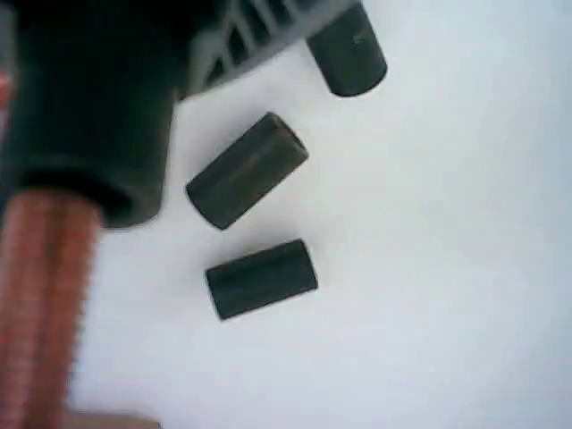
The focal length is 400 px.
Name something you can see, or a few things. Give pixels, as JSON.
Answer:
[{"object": "black sleeve", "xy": [90, 107]}]

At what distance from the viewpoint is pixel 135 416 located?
22.2 cm

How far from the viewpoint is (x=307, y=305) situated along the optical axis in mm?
236
